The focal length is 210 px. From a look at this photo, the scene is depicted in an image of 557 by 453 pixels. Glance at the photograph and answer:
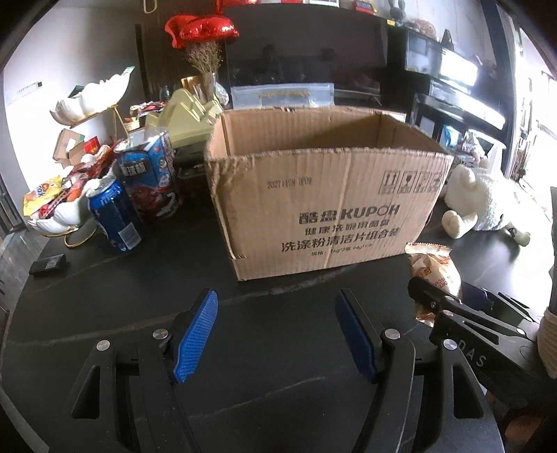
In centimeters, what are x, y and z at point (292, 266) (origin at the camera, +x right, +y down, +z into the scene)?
(1.8, 3.2, 22.9)

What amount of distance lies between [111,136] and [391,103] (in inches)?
121.05

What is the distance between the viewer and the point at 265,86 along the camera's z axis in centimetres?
33.2

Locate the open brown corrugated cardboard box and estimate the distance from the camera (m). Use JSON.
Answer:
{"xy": [324, 195], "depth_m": 0.163}

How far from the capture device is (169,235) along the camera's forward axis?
0.298 m

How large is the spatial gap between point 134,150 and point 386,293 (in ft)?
1.230

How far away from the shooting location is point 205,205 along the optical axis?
1.122 ft

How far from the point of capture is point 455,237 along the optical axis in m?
0.258

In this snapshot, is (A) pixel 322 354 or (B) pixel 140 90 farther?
(B) pixel 140 90

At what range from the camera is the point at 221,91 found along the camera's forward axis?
3.792ft

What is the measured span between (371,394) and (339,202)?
179mm

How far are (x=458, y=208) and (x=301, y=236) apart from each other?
0.337 m

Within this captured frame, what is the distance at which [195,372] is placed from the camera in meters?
0.165

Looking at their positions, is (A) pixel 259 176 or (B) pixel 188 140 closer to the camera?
(A) pixel 259 176

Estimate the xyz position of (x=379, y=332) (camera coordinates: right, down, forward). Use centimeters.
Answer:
(4.3, 4.0, 7.6)

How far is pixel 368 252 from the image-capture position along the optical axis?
232 millimetres

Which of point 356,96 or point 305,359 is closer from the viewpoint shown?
point 305,359

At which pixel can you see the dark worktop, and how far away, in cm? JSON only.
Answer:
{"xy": [146, 279], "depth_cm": 24.2}

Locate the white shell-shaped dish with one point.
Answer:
(59, 216)

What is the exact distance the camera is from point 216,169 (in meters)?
0.135
